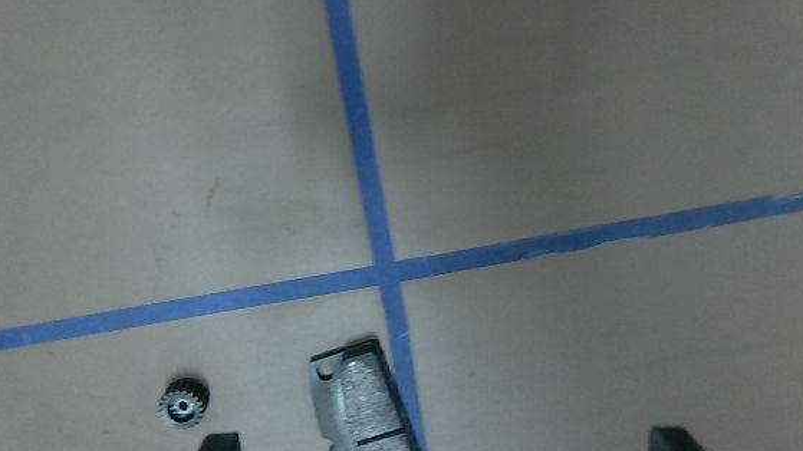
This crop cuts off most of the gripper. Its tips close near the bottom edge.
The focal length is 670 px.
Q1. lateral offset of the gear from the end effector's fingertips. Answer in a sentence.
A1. I'd say 108 mm left.

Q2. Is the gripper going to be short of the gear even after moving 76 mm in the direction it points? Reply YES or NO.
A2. YES

